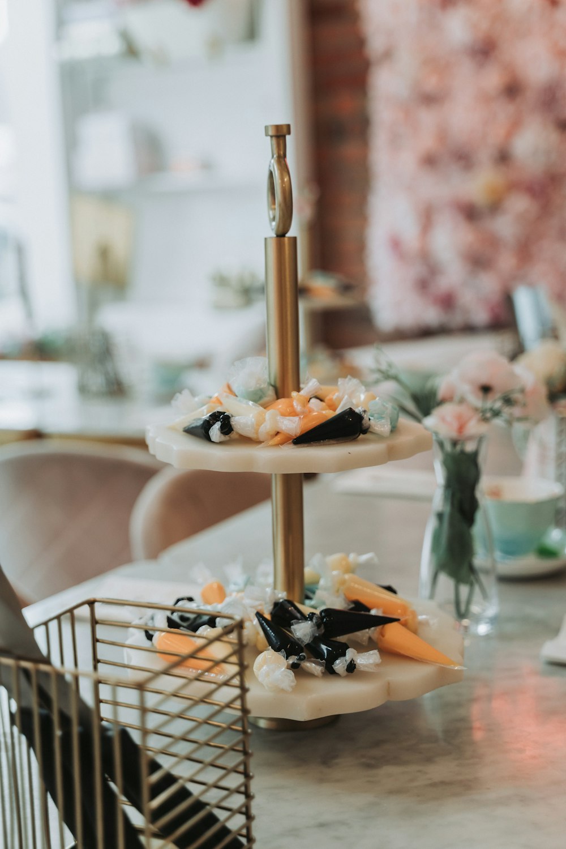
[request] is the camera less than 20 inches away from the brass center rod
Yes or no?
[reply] No.
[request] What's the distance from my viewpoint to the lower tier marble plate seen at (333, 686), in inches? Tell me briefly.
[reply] 38.4 inches.
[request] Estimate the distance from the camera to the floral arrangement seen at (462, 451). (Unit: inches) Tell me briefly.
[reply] 48.6 inches or so.
